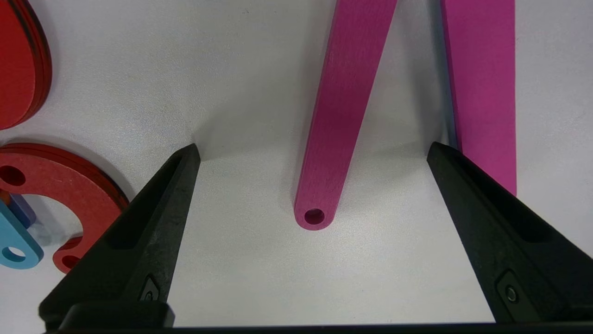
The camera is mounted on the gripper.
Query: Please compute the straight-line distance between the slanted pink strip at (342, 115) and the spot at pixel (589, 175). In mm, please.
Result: ~117 mm
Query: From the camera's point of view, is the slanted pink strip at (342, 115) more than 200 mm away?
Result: no
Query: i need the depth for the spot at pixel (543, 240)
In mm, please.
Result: ~75 mm
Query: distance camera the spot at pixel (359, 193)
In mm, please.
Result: ~136 mm
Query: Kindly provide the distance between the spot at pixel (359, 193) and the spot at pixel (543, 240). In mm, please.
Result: ~70 mm
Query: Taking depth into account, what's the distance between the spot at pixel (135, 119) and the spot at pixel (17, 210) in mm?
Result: ~74 mm
